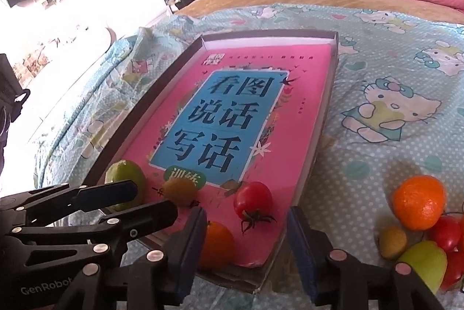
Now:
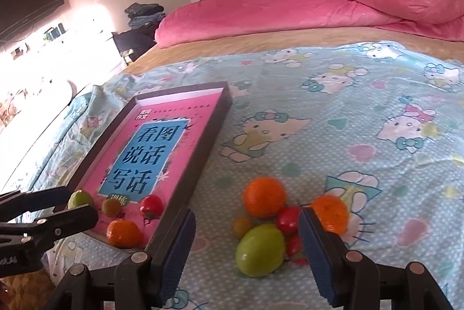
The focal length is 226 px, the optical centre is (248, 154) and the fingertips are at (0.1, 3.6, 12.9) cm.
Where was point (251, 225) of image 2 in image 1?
[406, 240]
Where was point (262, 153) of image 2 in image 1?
[399, 135]
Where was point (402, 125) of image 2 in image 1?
out of view
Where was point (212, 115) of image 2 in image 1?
[327, 70]
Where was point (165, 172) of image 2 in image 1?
[264, 144]
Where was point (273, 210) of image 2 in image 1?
[434, 221]
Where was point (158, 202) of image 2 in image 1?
[267, 195]
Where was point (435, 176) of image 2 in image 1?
out of view
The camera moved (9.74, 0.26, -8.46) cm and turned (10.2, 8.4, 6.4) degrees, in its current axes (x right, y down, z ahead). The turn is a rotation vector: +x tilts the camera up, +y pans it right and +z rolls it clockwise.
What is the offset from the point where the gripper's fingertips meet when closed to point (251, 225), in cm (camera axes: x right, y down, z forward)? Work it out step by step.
Match in image 1: (406, 240)
Lens distortion: too large to triangulate
Estimated depth ~ 20.9 cm
Right of the camera ~ 0.2 cm
Down from the camera ~ 6.8 cm
From the fingertips = (right, down, depth) - fingertips = (0.2, 6.8, 20.9) - (0.1, 3.6, 12.9) = (0.1, 3.2, 8.0) cm
Would closing now pinch that exact spot? no
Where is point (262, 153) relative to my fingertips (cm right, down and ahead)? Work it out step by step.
Match in image 1: (399, 135)
Lens distortion: too large to triangulate
Estimated depth ~ 28.3 cm
Right of the camera = (x - centre x) * depth / focal length = (262 - 248) * 28.3 / 226 = 1.8 cm
Down from the camera = (y - centre y) * depth / focal length = (153 - 154) * 28.3 / 226 = -0.1 cm
From the fingertips = (right, down, depth) - fingertips = (1.8, -0.1, 28.3) - (0.1, 3.6, 12.9) = (1.7, -3.7, 15.4) cm
Would closing now pinch that exact spot? no
